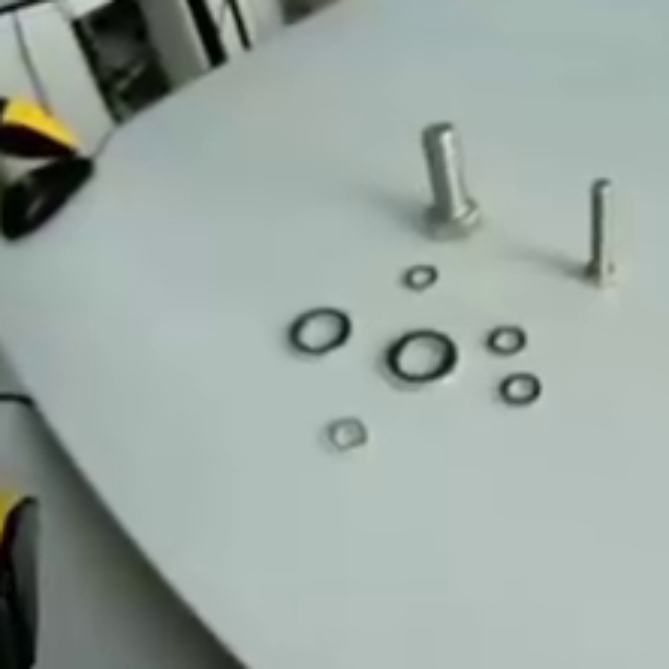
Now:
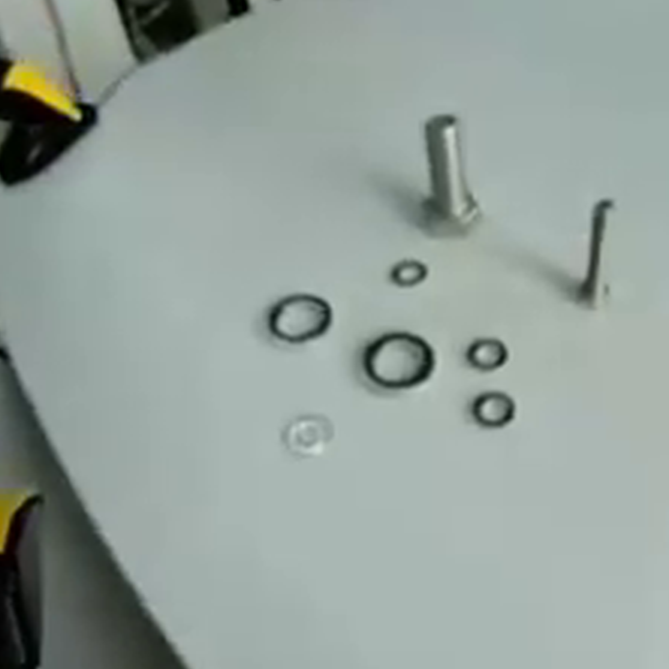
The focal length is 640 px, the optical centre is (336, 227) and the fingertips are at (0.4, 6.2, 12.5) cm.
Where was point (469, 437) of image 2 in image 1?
[498, 418]
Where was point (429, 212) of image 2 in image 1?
[432, 219]
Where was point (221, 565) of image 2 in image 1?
[271, 567]
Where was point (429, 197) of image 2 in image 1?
[431, 205]
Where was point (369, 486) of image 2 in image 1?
[408, 475]
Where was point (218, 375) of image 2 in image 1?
[246, 390]
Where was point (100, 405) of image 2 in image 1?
[132, 432]
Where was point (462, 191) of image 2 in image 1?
[462, 194]
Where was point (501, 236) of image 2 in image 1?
[505, 233]
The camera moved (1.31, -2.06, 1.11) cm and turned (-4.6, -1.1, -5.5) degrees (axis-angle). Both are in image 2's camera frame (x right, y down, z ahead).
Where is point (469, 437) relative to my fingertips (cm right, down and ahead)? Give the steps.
Match in image 1: (498, 418)
Lens distortion: large, but it mostly cancels out here
With the camera's turn undone = (498, 418) rotated by (4.6, 1.1, 5.5) degrees = (491, 379)
Disparity in y = 379 - 437 = -58 px
Pixels from centre = 379 - 227 = 152 px
Depth = (focal length · move down - pixels from centre · move ahead) / disparity = (640 · (-2.06) - 152 · 1.11) / (-58) = (-1318.4 - 168.72) / (-58) = -1487.12 / (-58) = 25.6 cm
Right of the camera ≈ 5.6 cm
Down from the camera ≈ 8.9 cm
From the fingertips = (right, down, depth) - fingertips = (5.6, 8.9, 25.6) - (0.4, 6.2, 12.5) = (5.2, 2.7, 13.1) cm
Would closing now pinch that exact spot? no
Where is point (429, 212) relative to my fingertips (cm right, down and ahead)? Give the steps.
Match in image 1: (432, 219)
Lens distortion: small
With the camera's turn undone = (432, 219) rotated by (4.6, 1.1, 5.5) degrees = (448, 177)
Disparity in y = 177 - 212 = -35 px
Pixels from centre = 177 - 227 = -50 px
Depth = (focal length · move down - pixels from centre · move ahead) / disparity = (640 · (-2.06) - (-50) · 1.11) / (-35) = (-1318.4 - (-55.5)) / (-35) = -1262.9 / (-35) = 36.1 cm
Right of the camera = (x - centre x) · depth / focal length = (429 - 336) · 36.1 / 640 = 5.2 cm
Down from the camera = (y - centre y) · depth / focal length = (212 - 227) · 36.1 / 640 = -0.8 cm
From the fingertips = (right, down, depth) - fingertips = (5.2, -0.8, 36.1) - (0.4, 6.2, 12.5) = (4.8, -7.0, 23.6) cm
Would closing now pinch that exact spot? no
